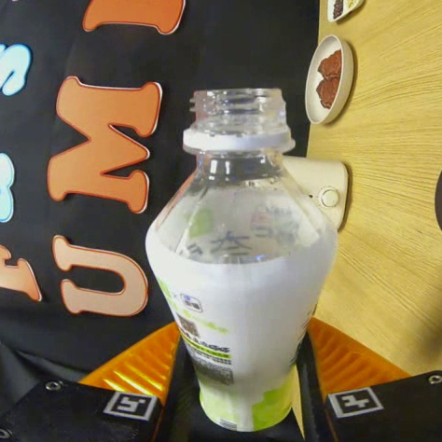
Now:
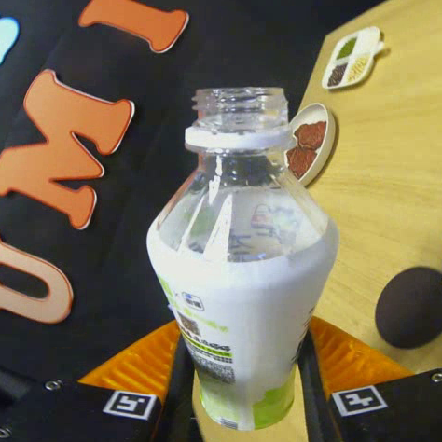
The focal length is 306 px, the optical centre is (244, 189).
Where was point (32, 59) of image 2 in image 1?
[51, 72]
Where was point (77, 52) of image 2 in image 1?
[92, 54]
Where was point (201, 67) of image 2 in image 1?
[212, 36]
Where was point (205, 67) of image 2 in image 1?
[215, 37]
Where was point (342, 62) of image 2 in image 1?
out of view
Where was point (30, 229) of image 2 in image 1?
[93, 225]
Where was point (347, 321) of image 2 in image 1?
[410, 232]
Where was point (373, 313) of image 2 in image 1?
[434, 215]
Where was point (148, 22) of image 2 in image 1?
[148, 11]
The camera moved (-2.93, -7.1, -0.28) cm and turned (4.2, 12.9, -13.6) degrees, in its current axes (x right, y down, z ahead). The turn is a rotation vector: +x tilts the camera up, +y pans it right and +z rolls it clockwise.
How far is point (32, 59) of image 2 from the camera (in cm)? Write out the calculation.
Same point in image 1: (51, 72)
Lens distortion: too large to triangulate
Estimated depth ~ 53.0 cm
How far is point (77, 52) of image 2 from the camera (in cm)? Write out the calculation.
Same point in image 1: (92, 54)
Lens distortion: too large to triangulate
Estimated depth ~ 56.5 cm
